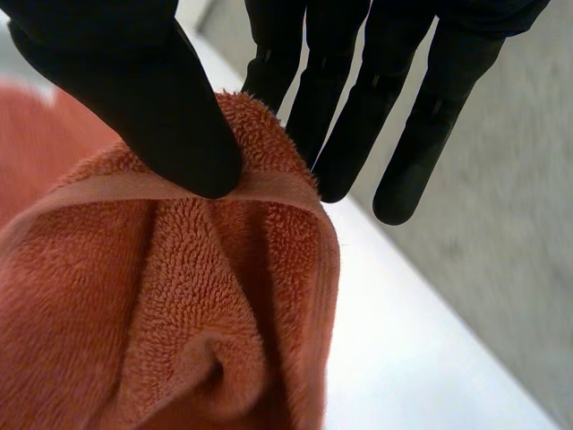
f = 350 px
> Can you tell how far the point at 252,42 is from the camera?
The camera is 80.3 centimetres from the point at 252,42.
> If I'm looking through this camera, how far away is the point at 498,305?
I'd estimate 56.5 centimetres.
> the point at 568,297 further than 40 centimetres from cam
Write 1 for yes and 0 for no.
1
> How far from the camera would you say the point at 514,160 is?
I'd say 53.8 centimetres.
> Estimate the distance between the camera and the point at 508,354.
Its depth is about 56.1 centimetres.
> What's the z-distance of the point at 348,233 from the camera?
It's roughly 56.6 centimetres from the lens.
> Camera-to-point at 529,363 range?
The camera is 54.7 centimetres from the point at 529,363.
